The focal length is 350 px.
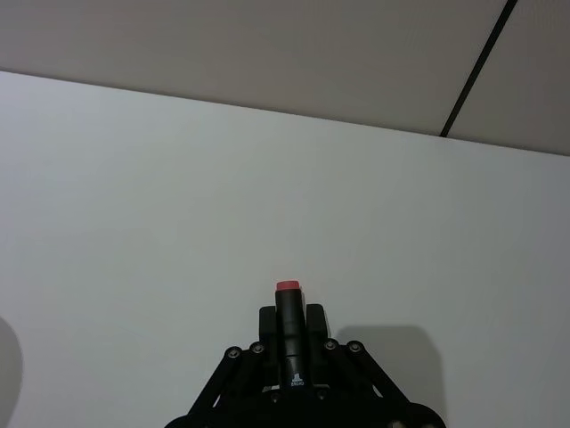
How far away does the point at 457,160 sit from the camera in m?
0.24

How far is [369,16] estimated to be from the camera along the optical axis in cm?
19.6

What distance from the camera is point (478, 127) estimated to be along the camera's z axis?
0.793ft

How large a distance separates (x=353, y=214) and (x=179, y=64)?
171 millimetres

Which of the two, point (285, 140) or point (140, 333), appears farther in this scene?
point (285, 140)

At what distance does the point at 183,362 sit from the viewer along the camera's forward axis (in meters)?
0.17

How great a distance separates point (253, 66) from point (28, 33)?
0.17 m

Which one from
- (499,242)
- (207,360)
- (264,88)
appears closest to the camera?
(207,360)

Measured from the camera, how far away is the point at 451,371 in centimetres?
17.6

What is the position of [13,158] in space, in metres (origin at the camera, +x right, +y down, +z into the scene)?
(-0.183, -0.038, 0.237)

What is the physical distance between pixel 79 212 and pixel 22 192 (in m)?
0.04

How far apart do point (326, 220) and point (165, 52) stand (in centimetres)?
17.0

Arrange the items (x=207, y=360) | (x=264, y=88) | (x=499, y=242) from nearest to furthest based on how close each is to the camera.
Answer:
(x=207, y=360), (x=499, y=242), (x=264, y=88)

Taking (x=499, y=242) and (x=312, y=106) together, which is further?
(x=312, y=106)

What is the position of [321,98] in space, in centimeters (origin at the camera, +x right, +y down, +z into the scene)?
(2.9, -8.6, 26.0)

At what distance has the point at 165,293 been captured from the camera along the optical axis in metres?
0.19

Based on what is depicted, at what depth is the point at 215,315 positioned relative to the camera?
0.605ft

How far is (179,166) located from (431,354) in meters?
0.19

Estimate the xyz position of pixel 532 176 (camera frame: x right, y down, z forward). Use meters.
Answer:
(0.165, -0.025, 0.229)

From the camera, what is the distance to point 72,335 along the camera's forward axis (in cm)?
17.8

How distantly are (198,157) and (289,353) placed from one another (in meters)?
0.15

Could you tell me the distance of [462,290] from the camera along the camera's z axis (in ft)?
0.64

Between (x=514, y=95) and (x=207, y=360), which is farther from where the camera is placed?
(x=514, y=95)
